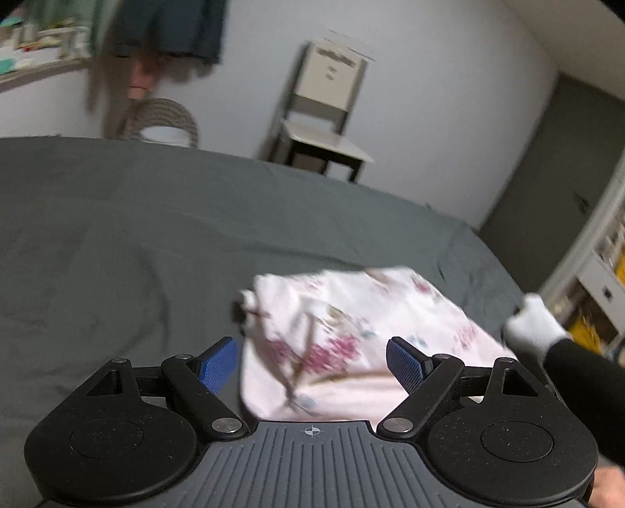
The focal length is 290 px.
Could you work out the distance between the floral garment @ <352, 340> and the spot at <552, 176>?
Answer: ~265.1 centimetres
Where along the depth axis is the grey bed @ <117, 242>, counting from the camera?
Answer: ~30.4 centimetres
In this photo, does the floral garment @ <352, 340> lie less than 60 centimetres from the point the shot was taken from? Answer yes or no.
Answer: yes
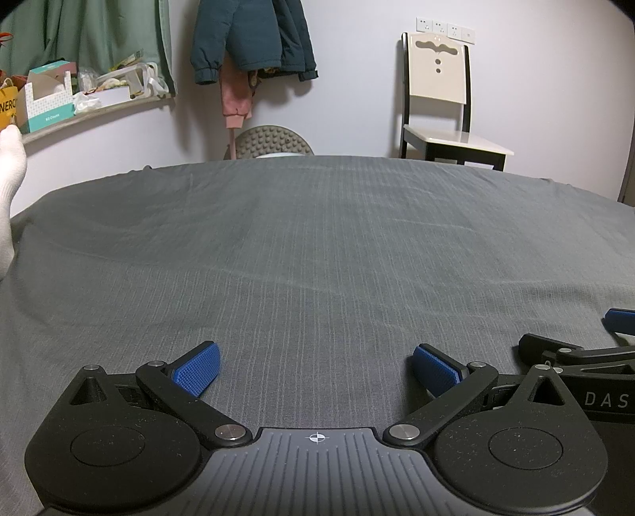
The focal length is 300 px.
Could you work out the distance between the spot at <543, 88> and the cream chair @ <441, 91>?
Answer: ~86.4 centimetres
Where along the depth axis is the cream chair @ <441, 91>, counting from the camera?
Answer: ~139.0 centimetres
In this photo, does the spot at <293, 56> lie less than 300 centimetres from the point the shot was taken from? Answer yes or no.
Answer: yes
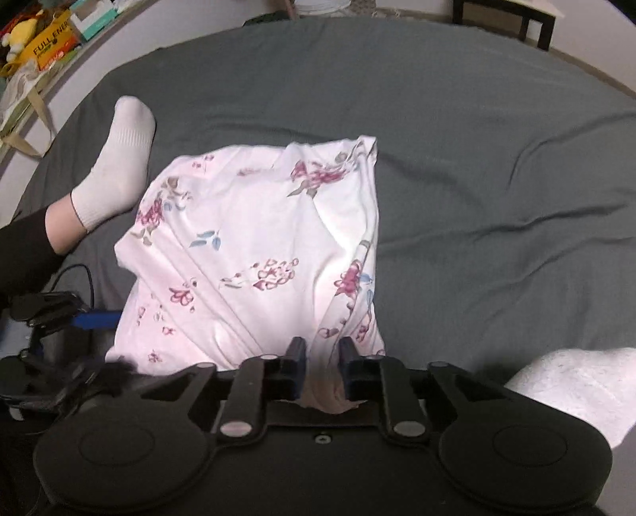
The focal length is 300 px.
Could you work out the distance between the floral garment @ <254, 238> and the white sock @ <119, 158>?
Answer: ~32.0 centimetres
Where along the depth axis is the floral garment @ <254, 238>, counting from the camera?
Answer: ~17.0 centimetres
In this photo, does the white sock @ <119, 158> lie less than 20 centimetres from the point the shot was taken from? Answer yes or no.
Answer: no
